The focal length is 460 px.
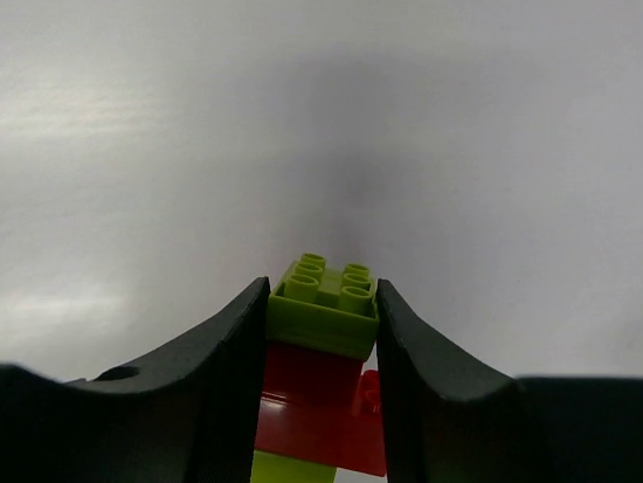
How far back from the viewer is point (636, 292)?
280mm

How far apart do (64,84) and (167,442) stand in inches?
6.70

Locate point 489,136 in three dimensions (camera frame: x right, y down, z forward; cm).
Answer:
(8.6, -5.4, 22.9)

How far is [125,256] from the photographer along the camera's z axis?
20.4 centimetres

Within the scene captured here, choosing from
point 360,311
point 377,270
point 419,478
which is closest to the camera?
point 419,478

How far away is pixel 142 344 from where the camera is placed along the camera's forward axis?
0.22m

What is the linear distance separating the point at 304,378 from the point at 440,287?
0.414 feet

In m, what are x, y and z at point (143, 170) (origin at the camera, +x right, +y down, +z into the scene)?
(-0.076, -0.030, 0.197)

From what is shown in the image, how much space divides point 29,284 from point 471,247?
0.21 metres

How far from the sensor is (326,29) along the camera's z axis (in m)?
0.20

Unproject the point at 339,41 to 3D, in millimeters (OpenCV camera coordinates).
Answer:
(8, -89, 200)

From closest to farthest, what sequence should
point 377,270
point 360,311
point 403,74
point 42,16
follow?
point 360,311
point 42,16
point 403,74
point 377,270

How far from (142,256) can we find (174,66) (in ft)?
0.27

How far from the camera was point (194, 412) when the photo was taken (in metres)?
0.07

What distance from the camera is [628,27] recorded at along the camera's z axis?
0.23 meters

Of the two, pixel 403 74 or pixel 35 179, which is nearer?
pixel 35 179

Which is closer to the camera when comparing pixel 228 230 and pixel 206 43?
pixel 206 43

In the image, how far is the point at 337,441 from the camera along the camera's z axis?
0.476 feet

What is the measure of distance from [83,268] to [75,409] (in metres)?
0.18

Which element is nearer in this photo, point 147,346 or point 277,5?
point 277,5

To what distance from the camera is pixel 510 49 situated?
0.718 feet

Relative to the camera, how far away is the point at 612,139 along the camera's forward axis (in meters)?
0.25

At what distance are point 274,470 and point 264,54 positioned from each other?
0.16 meters
